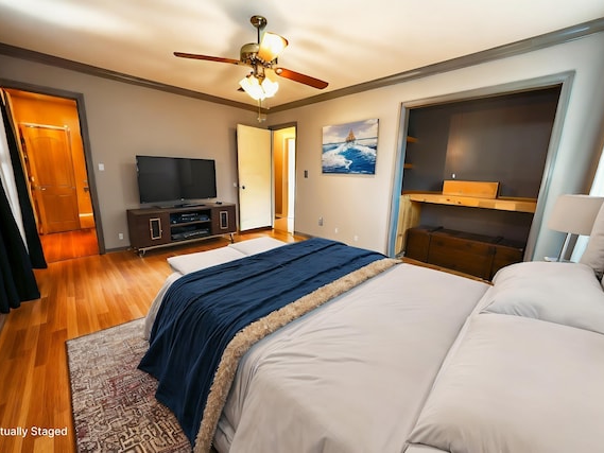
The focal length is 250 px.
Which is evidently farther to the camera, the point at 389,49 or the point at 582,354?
the point at 389,49

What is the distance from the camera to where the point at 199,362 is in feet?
3.64

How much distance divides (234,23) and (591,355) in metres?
3.07

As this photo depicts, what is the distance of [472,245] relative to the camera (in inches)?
123

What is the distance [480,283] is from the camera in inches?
62.0

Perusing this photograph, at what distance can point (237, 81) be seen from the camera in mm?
3678

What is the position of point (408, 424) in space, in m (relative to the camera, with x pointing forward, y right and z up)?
(0.69, 0.29, -0.55)

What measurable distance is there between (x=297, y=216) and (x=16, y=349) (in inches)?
154

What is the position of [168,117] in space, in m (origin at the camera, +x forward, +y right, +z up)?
(4.10, -2.13, 1.75)

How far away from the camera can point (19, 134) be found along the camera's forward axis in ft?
15.0

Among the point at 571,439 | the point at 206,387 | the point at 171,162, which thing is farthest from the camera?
the point at 171,162

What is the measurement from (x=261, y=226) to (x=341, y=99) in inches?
115

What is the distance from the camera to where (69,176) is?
5195mm

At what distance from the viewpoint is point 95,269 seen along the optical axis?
327 cm

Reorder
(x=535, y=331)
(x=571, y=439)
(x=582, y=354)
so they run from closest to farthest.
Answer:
(x=571, y=439) < (x=582, y=354) < (x=535, y=331)

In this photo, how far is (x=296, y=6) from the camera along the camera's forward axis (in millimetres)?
2022

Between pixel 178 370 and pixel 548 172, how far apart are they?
3.44 meters

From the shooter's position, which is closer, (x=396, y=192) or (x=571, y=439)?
(x=571, y=439)

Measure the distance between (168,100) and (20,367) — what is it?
376 cm

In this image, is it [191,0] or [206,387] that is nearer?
[206,387]

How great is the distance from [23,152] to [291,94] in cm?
482

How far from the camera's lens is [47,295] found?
2.61 meters

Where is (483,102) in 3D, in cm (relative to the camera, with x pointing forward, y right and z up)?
(328, 242, 165)
